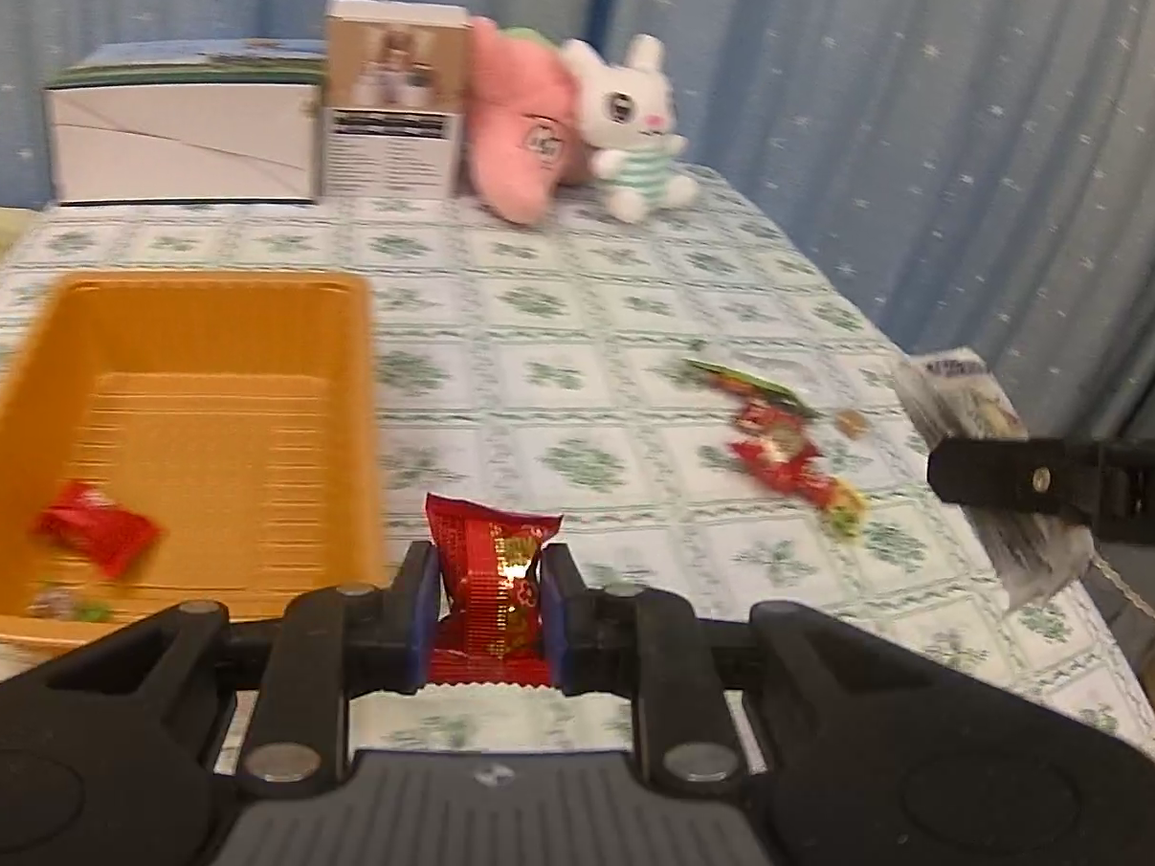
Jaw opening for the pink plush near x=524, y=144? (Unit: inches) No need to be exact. Approximately 4 in
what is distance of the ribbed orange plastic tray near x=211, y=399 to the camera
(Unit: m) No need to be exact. Approximately 0.44 m
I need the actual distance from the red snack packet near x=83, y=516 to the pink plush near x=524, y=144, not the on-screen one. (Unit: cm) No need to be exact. Approximately 53 cm
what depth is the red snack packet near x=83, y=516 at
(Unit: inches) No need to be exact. Approximately 13 in
